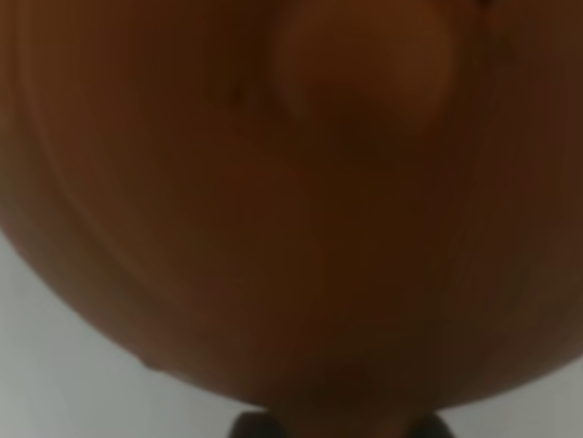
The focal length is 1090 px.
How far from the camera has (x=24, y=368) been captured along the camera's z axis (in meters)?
0.199

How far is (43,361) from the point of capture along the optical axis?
0.197 m

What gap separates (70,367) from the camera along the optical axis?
7.70 inches

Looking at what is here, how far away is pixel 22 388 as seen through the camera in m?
0.201

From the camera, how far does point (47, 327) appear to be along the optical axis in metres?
0.193
